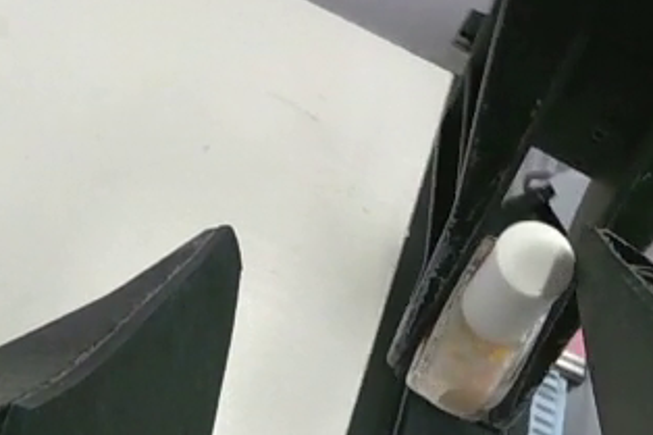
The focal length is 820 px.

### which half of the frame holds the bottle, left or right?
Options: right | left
right

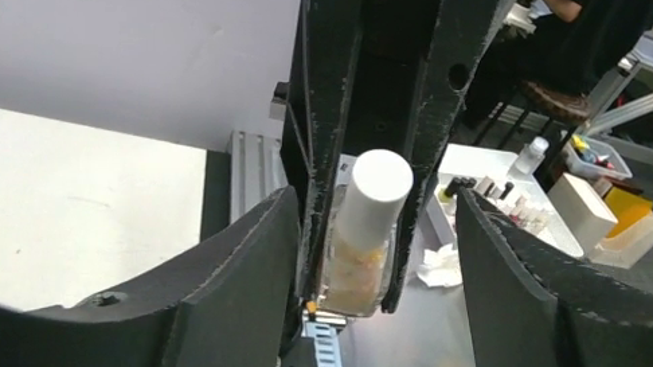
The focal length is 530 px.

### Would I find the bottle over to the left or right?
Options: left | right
right

